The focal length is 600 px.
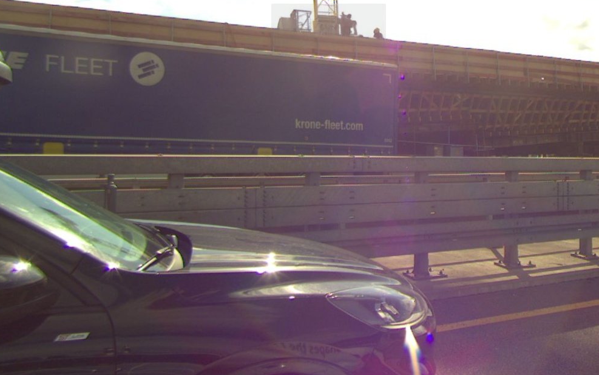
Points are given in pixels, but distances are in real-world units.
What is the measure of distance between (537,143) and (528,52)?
31.0 feet

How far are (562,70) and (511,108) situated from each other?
3.21 meters

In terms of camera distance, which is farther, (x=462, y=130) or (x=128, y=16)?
(x=462, y=130)

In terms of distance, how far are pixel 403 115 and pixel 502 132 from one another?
18.2 metres

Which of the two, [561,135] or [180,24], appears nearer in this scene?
[180,24]

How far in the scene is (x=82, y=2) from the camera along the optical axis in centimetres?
2034

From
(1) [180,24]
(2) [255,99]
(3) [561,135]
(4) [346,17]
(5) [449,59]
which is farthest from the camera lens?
(3) [561,135]

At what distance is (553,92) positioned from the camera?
29.7 m

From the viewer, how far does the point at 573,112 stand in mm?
34463

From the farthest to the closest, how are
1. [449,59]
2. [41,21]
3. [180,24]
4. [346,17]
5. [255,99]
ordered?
[449,59], [346,17], [180,24], [41,21], [255,99]

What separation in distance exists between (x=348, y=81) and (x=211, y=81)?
3.94 metres

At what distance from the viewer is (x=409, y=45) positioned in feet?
81.2

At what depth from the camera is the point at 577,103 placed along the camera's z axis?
34279mm

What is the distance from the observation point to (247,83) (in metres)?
16.5

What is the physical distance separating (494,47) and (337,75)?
40.9 feet

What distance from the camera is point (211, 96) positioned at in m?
16.1

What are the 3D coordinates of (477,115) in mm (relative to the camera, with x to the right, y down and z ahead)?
(9907, -3821, 32164)

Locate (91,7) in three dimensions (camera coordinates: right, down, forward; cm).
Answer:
(-659, -560, 2045)

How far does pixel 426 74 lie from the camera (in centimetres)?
2547

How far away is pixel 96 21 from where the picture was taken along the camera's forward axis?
2052 cm

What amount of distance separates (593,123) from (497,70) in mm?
9547

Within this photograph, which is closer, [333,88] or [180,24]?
[333,88]

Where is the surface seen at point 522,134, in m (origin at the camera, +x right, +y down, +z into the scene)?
(11.94, -2.69, 30.59)
